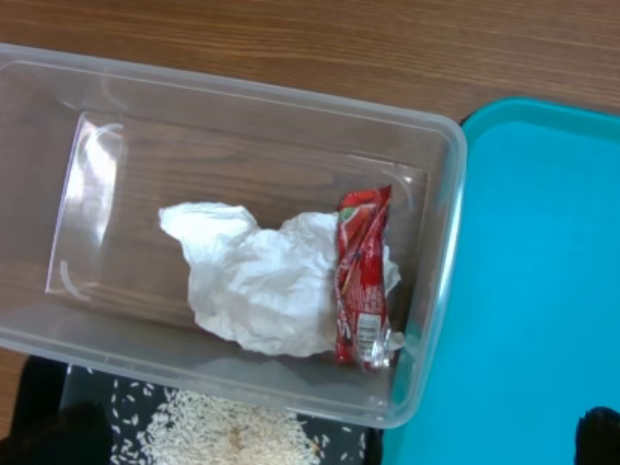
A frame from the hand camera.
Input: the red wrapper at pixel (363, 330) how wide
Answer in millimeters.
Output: roughly 34 mm
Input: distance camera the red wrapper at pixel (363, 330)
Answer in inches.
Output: roughly 13.3 in
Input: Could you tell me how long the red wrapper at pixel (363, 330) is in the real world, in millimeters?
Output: roughly 127 mm
